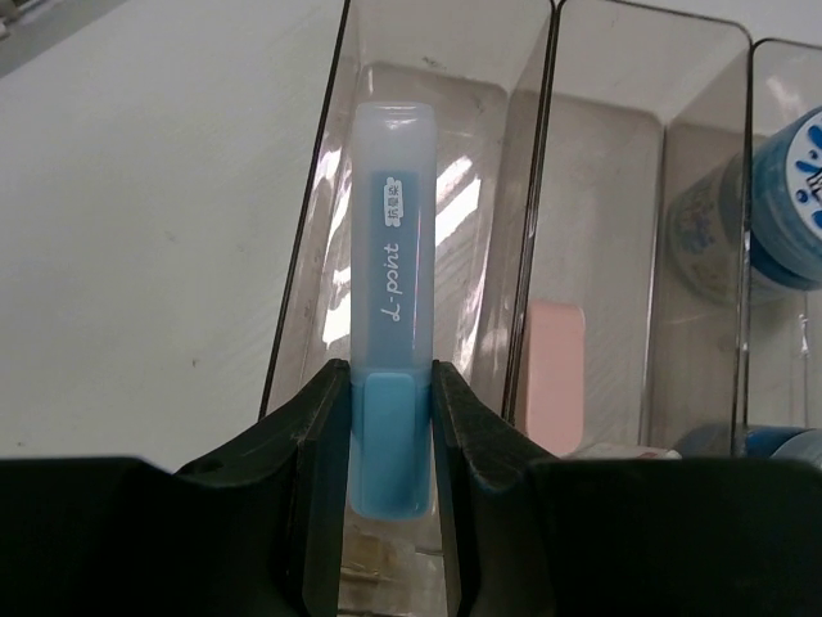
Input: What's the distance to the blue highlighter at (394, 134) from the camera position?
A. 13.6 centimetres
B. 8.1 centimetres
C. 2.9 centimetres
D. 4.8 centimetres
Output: A
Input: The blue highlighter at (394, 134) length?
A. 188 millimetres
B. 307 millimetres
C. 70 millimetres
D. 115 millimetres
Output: D
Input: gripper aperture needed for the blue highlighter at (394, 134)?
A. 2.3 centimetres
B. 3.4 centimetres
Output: A
